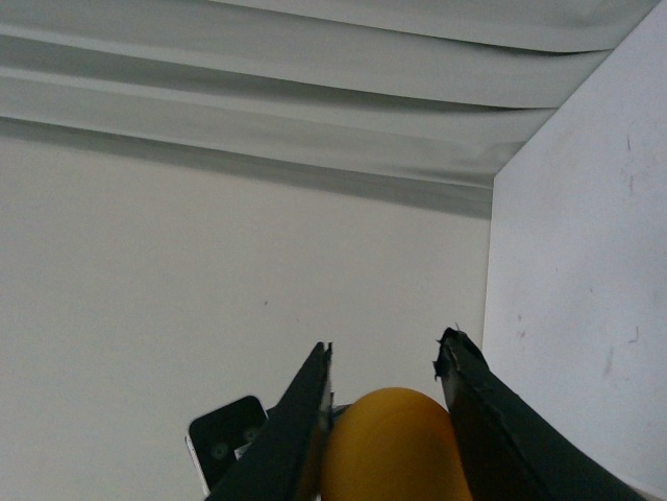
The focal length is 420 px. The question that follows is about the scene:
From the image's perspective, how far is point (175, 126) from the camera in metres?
0.77

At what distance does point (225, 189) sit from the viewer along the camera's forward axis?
850 mm

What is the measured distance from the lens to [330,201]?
84.7cm

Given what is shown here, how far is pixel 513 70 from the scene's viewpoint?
532mm

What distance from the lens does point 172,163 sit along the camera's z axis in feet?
2.81

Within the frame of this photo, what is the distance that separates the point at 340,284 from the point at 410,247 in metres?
0.16

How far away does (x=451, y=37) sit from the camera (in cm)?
47.9

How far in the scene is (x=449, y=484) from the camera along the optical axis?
0.08m

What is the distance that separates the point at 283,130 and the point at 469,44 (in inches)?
14.16

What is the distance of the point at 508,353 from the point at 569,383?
178mm

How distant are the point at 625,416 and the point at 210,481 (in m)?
0.40

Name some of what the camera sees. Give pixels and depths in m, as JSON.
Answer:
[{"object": "yellow cap", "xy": [395, 448], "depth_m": 0.083}]

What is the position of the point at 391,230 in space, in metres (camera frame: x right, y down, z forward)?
(0.115, -0.052, 0.839)

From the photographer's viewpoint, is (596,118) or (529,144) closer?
(596,118)

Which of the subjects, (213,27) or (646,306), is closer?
(646,306)

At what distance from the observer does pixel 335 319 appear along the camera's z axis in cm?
80.9

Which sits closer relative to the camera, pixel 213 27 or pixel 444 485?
pixel 444 485

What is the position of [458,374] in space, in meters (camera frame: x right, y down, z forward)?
(0.026, 0.025, 0.087)
